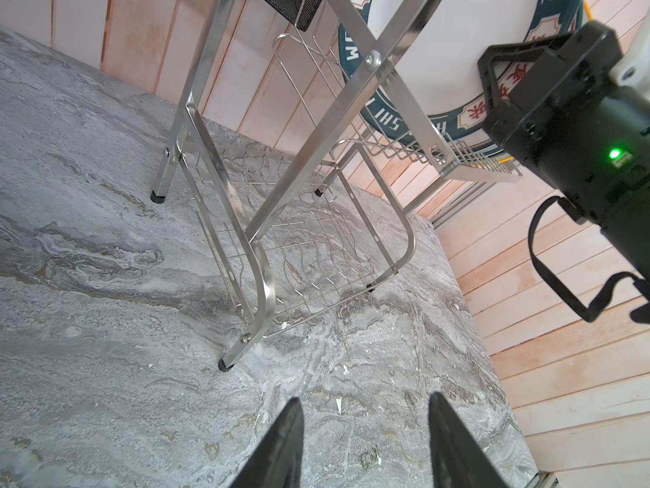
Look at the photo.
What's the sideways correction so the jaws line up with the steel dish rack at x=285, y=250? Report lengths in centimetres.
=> 13.6 left
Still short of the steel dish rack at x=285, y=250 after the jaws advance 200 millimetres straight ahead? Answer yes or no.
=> yes
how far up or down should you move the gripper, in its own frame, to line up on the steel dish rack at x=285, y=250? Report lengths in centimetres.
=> 13.2 down
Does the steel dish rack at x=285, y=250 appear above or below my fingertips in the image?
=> above
